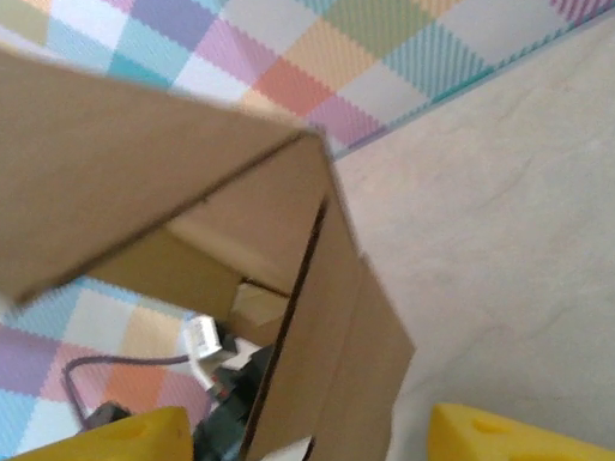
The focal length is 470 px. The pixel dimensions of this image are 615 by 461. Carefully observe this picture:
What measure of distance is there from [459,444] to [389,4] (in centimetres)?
49.2

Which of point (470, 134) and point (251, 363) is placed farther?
point (470, 134)

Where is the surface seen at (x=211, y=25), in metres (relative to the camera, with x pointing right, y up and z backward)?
(-0.116, 0.247, -0.575)

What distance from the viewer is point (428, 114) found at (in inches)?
22.53

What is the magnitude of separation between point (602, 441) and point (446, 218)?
242 millimetres

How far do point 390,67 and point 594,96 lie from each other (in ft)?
0.783

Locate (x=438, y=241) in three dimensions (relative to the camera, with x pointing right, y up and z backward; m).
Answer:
(0.130, -0.011, -0.471)

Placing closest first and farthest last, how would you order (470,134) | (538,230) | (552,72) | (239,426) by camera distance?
(239,426)
(538,230)
(552,72)
(470,134)

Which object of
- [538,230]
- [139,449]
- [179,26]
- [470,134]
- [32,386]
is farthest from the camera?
[32,386]

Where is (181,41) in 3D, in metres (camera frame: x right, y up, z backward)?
(-0.162, 0.244, -0.613)

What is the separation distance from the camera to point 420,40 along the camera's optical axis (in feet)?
1.695

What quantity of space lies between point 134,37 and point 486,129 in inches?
18.14

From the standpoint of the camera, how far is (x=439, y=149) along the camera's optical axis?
52.8 cm

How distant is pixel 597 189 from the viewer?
350 millimetres

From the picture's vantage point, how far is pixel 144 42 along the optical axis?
0.634 metres

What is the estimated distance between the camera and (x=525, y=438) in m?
0.073

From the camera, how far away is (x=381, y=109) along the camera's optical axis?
641 mm

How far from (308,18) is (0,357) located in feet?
2.067

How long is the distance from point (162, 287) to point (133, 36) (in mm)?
451

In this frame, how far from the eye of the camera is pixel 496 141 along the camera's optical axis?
17.98 inches

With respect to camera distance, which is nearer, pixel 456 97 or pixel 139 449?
pixel 139 449

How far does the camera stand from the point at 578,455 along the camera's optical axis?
0.223 feet

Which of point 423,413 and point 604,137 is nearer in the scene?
point 604,137
